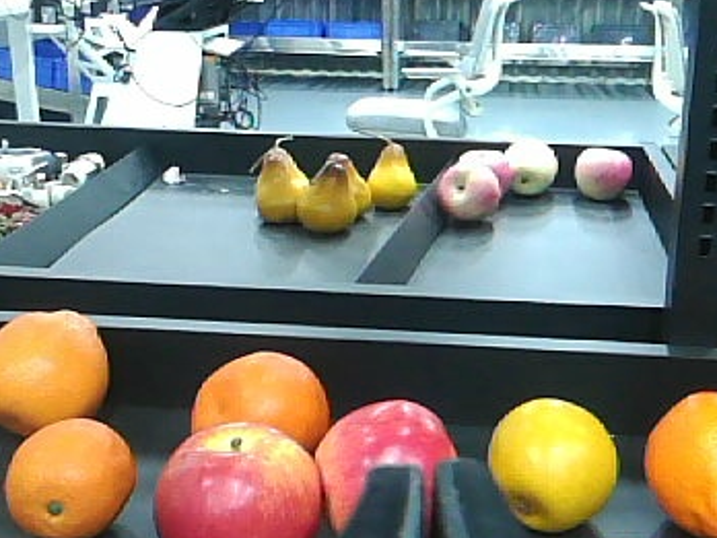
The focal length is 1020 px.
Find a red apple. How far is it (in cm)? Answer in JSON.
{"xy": [235, 510], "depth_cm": 55.7}
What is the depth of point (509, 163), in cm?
147.1
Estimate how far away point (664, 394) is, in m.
0.784
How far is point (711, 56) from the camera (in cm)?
73.3
